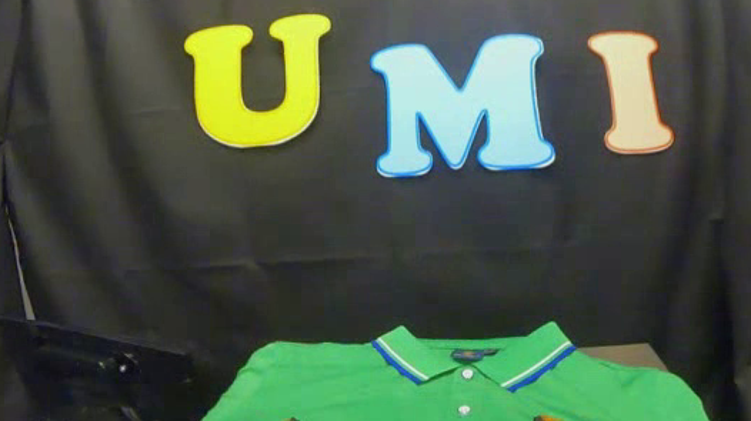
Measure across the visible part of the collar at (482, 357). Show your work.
Actual size ~ 15.6 cm
Opposite edges: (386, 361), (568, 354)
Size in the image = sqrt((568 - 386)**2 + (361 - 354)**2) = 182 px
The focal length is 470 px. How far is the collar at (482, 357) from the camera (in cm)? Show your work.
Depth = focal length * actual size / size in the image = 470 * 15.6 / 182 = 40.3 cm
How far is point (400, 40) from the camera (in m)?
0.882
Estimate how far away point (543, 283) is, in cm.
94.2
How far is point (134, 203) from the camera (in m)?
0.878
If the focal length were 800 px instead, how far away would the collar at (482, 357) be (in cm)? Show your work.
Depth = focal length * actual size / size in the image = 800 * 15.6 / 182 = 68.6 cm
